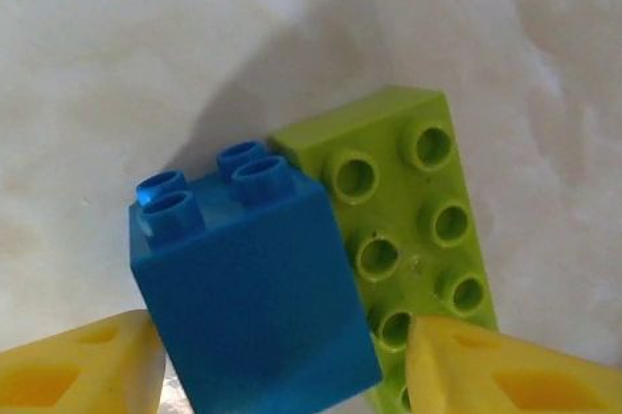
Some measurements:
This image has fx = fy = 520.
Which image direction, right or left, takes a centred tool toward the lime green lego at (x=416, y=224)? Answer in JSON.
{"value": "right"}
To set a cup down as far from the lime green lego at (x=416, y=224) as possible, which side of the image should it go on, right or left? Answer in JSON.
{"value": "left"}
